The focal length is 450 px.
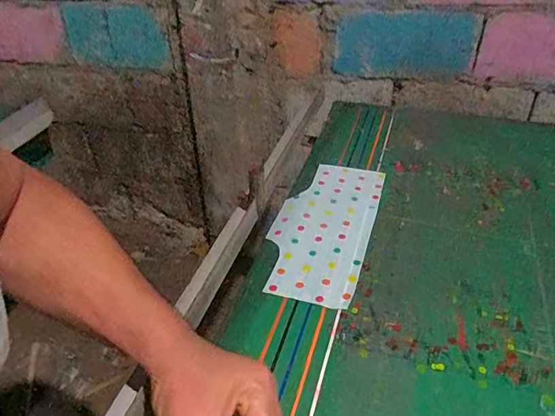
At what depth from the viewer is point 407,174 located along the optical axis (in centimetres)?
78.6

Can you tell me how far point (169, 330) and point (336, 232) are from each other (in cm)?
30.4

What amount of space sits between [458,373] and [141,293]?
314mm

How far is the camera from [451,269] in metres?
0.568

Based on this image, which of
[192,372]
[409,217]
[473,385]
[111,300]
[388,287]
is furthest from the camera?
[409,217]

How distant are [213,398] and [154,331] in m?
0.078

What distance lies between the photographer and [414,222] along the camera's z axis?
633mm

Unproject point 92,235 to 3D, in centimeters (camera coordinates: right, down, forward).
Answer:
(-16.9, 2.5, 41.4)

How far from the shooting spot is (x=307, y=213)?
0.660 metres

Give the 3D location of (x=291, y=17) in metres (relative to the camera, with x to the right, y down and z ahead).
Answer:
(0.019, -0.266, 0.633)

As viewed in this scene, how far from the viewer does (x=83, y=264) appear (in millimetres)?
399

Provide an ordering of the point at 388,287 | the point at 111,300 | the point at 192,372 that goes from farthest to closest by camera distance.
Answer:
the point at 388,287
the point at 111,300
the point at 192,372

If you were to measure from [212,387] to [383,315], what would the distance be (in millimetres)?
228

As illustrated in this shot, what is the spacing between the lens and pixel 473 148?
688 millimetres

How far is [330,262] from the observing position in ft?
1.887

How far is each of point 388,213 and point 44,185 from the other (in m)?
0.436

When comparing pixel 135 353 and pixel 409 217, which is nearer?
pixel 135 353

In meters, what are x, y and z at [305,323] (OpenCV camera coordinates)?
(0.032, 0.131, 0.514)

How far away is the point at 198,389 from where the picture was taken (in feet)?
1.134

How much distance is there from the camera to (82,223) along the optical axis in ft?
1.366

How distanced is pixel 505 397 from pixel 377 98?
756 millimetres

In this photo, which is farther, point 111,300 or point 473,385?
point 473,385
